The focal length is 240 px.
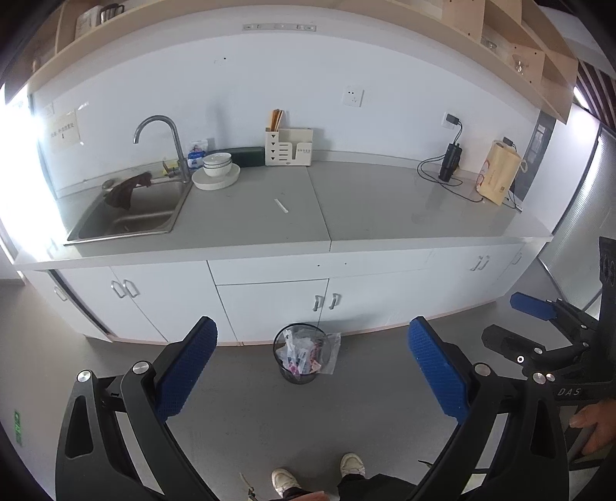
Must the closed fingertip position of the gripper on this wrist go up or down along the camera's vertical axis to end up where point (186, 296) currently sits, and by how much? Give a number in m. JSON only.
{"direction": "down", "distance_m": 0.124}

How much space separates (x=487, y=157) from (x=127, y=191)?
6.338 ft

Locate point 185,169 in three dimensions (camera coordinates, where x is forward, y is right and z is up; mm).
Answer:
(845, -530, 352)

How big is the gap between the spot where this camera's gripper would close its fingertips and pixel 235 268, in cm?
63.2

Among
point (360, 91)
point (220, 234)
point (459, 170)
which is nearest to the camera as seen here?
point (220, 234)

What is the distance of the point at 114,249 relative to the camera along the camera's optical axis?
0.569 metres

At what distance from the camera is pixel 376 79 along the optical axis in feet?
2.687

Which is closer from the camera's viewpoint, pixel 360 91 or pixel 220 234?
pixel 220 234

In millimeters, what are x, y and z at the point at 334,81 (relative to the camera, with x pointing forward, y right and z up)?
(819, 98, 738)

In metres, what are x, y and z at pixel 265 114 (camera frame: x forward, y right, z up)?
(0.887, -0.200, 0.606)

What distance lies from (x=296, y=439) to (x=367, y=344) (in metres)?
0.655

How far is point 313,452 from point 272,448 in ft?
0.629

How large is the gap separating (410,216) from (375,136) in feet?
1.615

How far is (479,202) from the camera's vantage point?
1020 millimetres

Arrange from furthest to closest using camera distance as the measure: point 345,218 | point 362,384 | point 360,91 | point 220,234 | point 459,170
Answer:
point 459,170 → point 362,384 → point 360,91 → point 345,218 → point 220,234

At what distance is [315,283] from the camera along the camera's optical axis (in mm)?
844

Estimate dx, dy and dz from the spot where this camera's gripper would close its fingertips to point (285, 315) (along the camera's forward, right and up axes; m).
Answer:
(0.846, -0.110, -0.226)

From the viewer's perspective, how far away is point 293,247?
0.660m

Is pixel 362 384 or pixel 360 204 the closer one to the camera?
pixel 360 204

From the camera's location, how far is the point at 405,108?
0.928 metres

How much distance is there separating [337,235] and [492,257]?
2.992 feet

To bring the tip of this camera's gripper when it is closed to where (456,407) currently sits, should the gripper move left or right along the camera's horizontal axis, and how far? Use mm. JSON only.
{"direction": "right", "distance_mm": 50}

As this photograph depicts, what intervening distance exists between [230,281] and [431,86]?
1266 mm

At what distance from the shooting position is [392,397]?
1031 millimetres

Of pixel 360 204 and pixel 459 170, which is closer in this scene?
pixel 360 204

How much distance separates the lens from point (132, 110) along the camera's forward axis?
2.273ft

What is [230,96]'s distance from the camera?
2.606 feet
